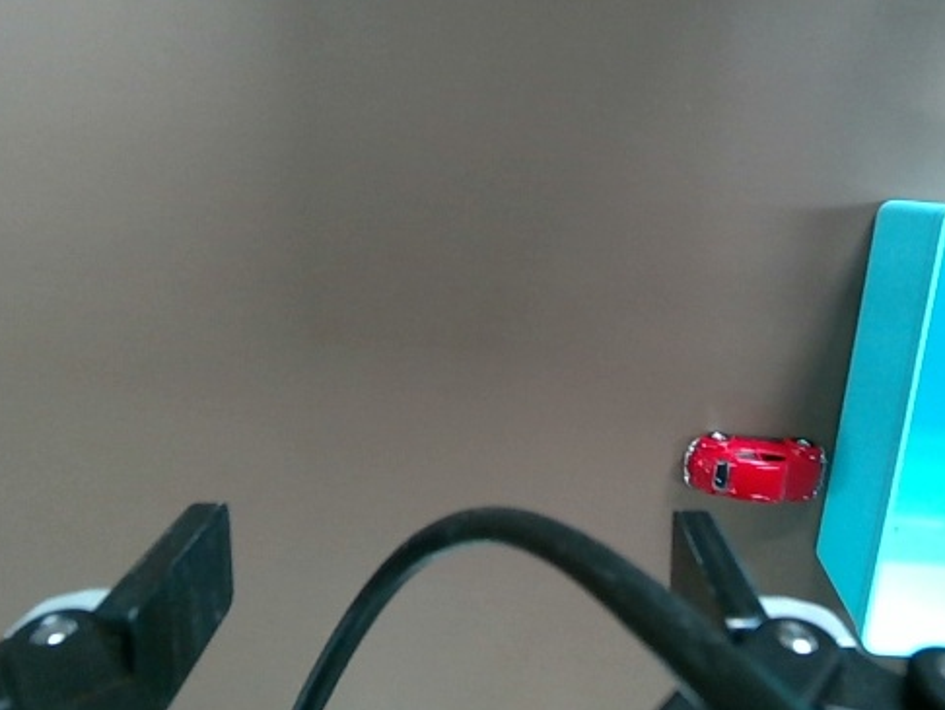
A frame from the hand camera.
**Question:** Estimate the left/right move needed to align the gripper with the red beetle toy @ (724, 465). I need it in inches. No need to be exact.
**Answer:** Just about 6 in to the right.

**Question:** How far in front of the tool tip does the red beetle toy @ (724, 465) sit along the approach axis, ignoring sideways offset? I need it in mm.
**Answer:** 341 mm more.

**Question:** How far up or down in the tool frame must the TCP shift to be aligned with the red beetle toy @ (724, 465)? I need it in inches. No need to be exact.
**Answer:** Shift 5 in down.

